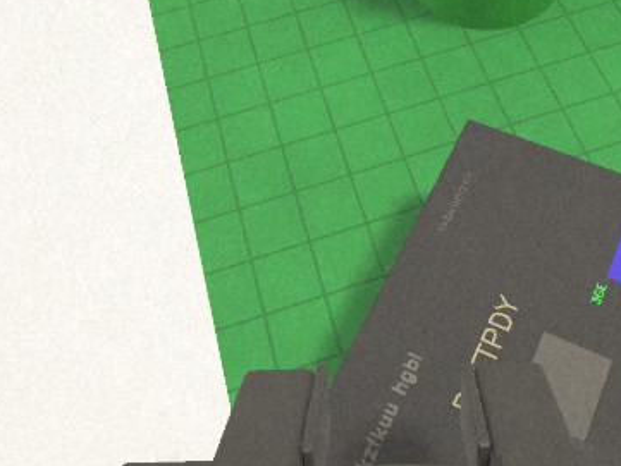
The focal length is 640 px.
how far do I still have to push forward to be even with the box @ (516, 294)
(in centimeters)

5.5 centimeters

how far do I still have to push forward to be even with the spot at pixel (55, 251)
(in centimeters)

13.1 centimeters

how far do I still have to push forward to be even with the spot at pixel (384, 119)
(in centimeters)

16.3 centimeters

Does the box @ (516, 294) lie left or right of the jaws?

right

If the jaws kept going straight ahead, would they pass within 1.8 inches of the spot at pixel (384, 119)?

yes

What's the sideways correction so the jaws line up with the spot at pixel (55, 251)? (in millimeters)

left 130 millimeters

